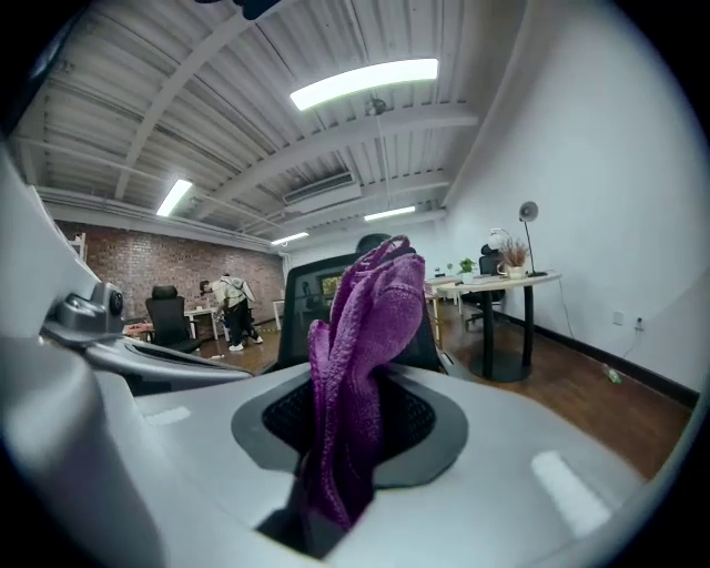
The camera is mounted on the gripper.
the cloth at pixel (361, 356) vs the spot at (322, 307) farther	The spot at (322, 307)
depth of the spot at (287, 193)	3.23 m
the spot at (262, 176) or the spot at (470, 344) nearer camera	The spot at (470, 344)
the spot at (442, 137) range from camera	2.01 m
the spot at (321, 235) depth	5.03 m
camera range to the spot at (250, 151)	1.89 m
